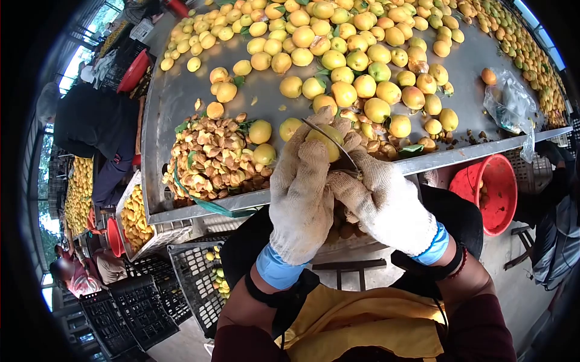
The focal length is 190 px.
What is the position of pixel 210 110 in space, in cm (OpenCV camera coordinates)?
(-23.6, -18.4, 38.5)

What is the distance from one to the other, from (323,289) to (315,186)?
32.6cm

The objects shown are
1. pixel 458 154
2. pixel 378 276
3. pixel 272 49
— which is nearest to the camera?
pixel 458 154

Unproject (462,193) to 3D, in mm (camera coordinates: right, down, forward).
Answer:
(620, 32, 549)

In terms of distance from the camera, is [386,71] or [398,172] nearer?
[398,172]

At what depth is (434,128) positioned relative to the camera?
295 millimetres

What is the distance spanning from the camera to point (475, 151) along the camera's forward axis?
25.1 centimetres

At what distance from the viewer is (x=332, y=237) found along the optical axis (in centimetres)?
60.9

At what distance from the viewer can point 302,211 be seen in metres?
0.167

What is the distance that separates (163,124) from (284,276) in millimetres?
604

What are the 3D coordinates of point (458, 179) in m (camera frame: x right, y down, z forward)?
(0.653, -0.025, 0.602)

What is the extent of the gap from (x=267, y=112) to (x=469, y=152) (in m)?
0.448

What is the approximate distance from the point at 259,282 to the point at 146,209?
0.445m

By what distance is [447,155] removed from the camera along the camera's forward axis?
0.264m

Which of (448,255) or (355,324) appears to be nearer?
(448,255)

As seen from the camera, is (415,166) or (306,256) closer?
(306,256)

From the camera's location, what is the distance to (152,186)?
431 mm

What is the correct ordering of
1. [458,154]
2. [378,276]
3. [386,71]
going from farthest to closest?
[378,276]
[386,71]
[458,154]

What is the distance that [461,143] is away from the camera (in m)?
0.302

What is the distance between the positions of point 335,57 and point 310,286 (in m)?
0.440

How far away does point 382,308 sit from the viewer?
10.70 inches

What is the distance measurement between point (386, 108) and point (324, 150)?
0.226m

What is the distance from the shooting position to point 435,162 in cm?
26.7
